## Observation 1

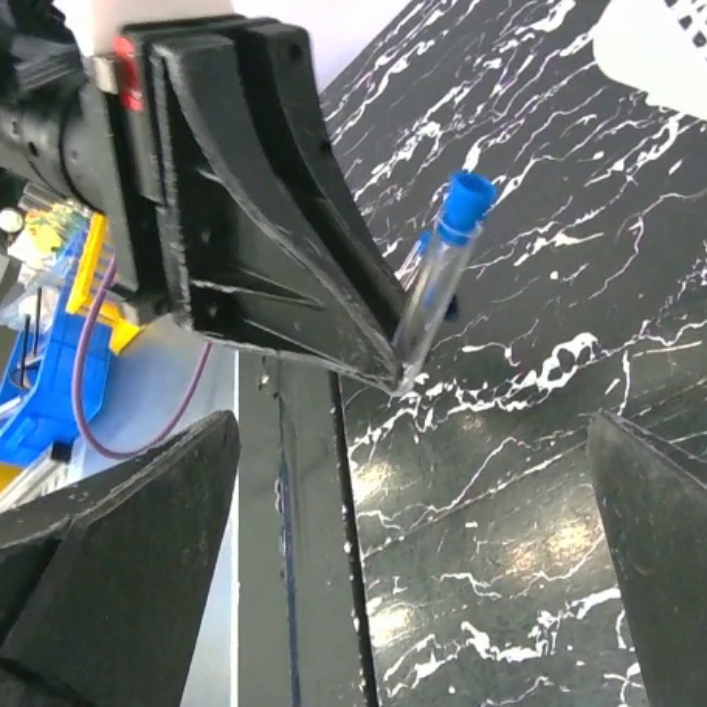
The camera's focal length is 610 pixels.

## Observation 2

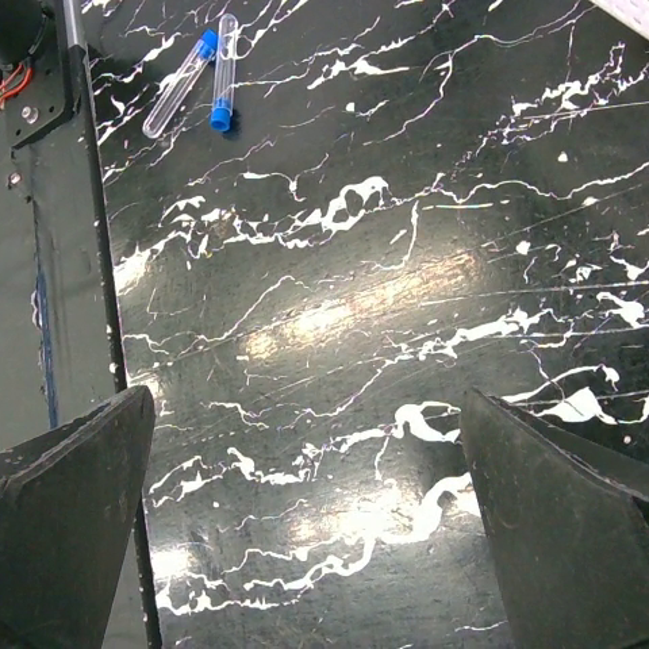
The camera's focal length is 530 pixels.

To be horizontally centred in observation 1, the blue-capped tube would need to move left.
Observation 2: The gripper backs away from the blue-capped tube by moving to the right.
